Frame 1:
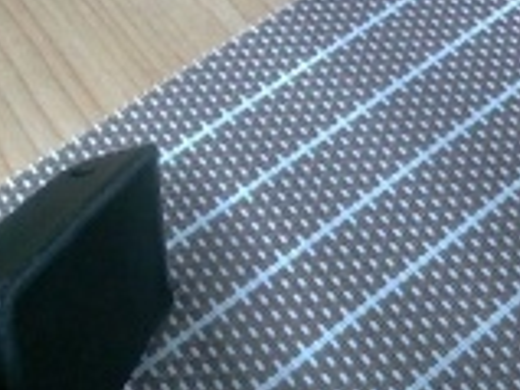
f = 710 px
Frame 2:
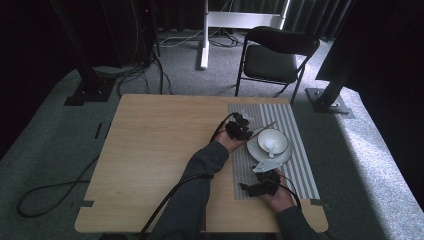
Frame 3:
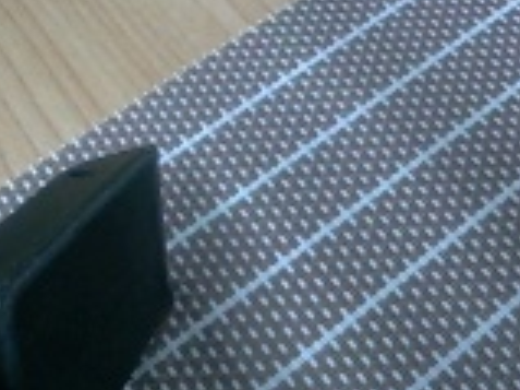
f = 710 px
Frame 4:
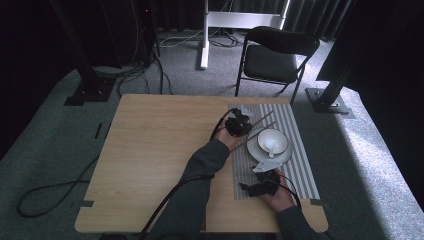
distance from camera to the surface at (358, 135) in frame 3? The surface at (358, 135) in frame 3 sits about 11.2 cm away.
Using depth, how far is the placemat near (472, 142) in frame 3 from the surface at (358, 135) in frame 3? That's roughly 1.8 cm.
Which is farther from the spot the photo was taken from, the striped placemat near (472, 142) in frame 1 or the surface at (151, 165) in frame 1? I'd go with the striped placemat near (472, 142) in frame 1.
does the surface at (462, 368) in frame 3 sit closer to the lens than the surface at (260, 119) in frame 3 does Yes
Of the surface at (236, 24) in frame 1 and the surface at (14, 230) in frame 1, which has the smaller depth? The surface at (14, 230) in frame 1 is nearer.
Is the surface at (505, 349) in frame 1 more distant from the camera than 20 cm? No
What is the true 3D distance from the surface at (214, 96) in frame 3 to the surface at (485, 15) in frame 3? I get 4.9 cm.
